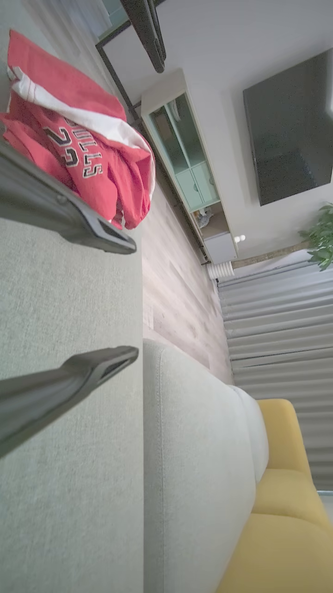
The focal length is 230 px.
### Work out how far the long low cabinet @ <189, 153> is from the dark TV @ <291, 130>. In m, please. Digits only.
0.87

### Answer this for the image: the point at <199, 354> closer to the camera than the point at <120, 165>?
No.

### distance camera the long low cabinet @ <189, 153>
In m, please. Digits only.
2.04

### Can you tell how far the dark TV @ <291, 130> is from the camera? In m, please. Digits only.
1.88

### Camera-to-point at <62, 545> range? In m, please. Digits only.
0.17

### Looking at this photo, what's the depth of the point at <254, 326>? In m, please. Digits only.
3.43

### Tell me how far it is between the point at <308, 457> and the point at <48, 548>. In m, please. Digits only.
3.48

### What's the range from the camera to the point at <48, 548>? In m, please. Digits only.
0.16

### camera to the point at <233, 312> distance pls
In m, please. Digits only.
3.65

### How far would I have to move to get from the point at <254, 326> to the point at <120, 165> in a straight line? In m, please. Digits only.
3.59

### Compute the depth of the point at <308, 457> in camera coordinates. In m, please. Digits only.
2.54

